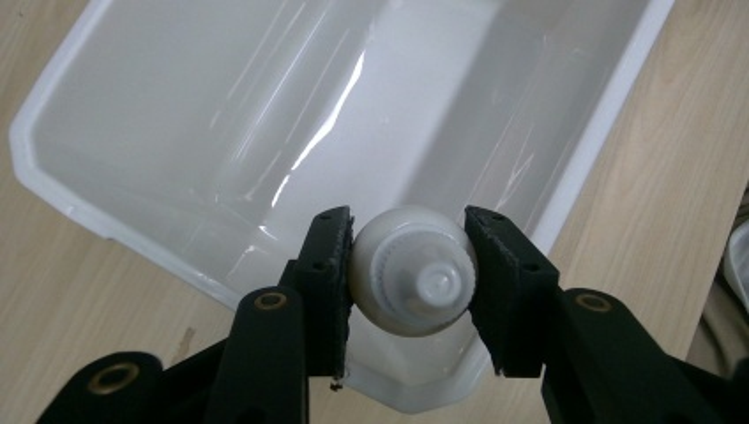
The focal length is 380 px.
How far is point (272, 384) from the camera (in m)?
0.051
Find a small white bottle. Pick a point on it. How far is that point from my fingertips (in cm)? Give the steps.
Where the fingertips would meet: pixel (407, 237), depth ≈ 11.4 cm
Small white bottle: pixel (412, 264), depth ≈ 8.2 cm
Ahead = object depth − fingertip depth = 8.2 − 11.4 = -3.2 cm
Right of the fingertips ≈ -0.2 cm
Down from the fingertips ≈ 0.4 cm
Distance = √(ahead² + right² + down²) = √((-3.2)² + (-0.2)² + 0.4²) = 3.2 cm
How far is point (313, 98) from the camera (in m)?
0.262
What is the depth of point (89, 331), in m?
0.251
